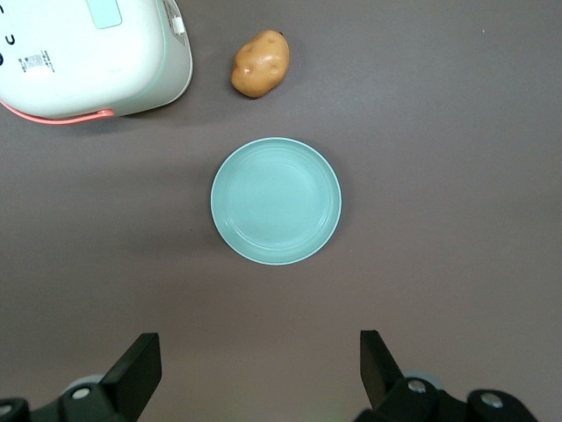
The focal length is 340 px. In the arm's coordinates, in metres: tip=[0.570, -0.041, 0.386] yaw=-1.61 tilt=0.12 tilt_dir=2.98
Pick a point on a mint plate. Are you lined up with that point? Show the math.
Mint plate: at (277, 200)
Spot straight below the gripper: (283, 185)
Offset right in the image ~ -0.010 m
Offset up in the image ~ -0.022 m
Image right, in the arm's axes = (cos(yaw), sin(yaw)) = (cos(-1.61), sin(-1.61)) = (-0.039, -0.999)
Image up, in the arm's axes = (-sin(yaw), cos(yaw)) = (0.999, -0.039)
Move = offset right * image right + offset up * image up = -0.010 * (-0.039, -0.999) + (-0.022) * (0.999, -0.039) = (-0.022, 0.011) m
Goal = tip + move = (0.570, -0.041) + (-0.022, 0.011) = (0.548, -0.030) m
Distance to move = sqrt((-0.022)**2 + 0.011**2) = 0.025 m
Lined up (within 0.02 m)? 0.025 >= 0.02, so no
